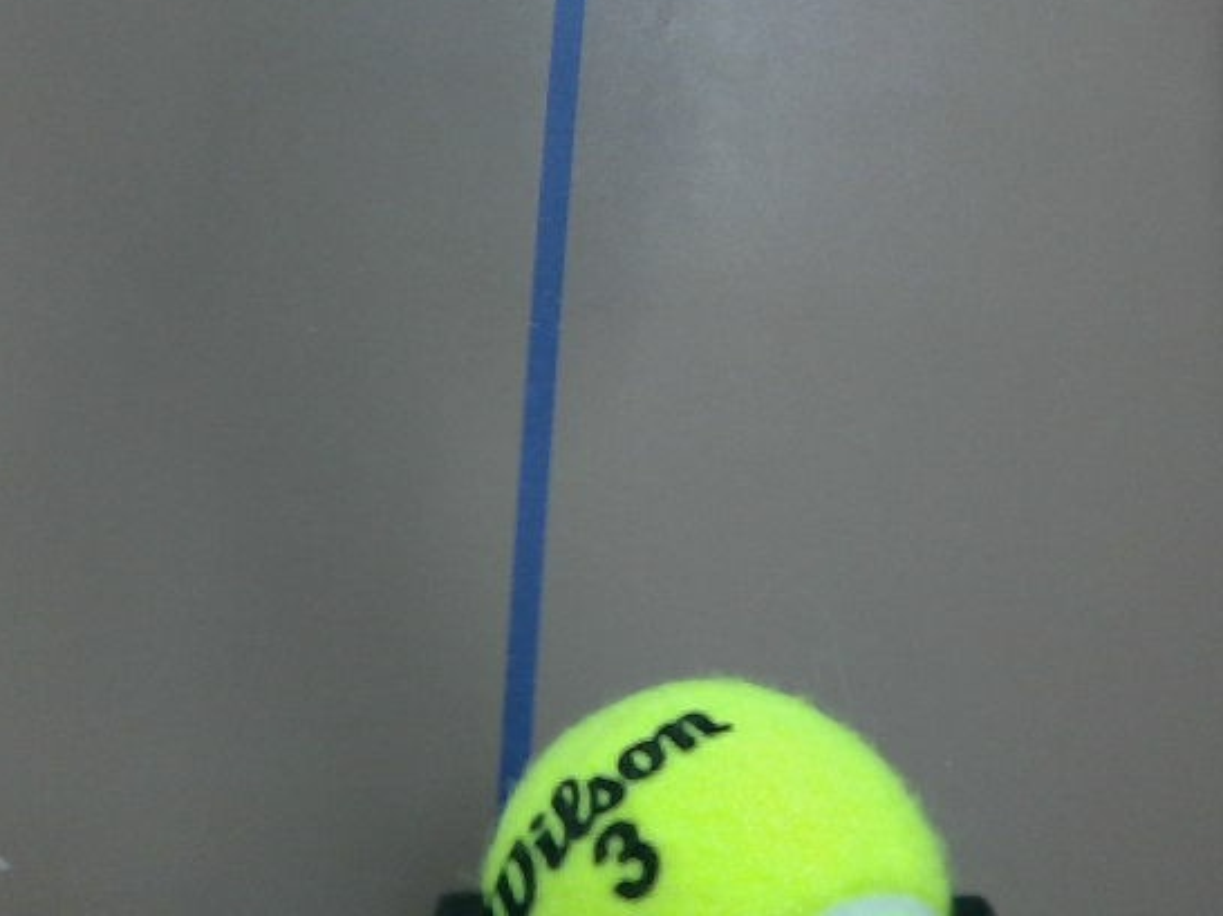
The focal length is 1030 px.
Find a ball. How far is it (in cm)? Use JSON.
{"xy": [699, 798], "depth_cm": 13.9}
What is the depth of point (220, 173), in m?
0.344
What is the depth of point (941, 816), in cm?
34.7
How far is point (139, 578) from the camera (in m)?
0.334
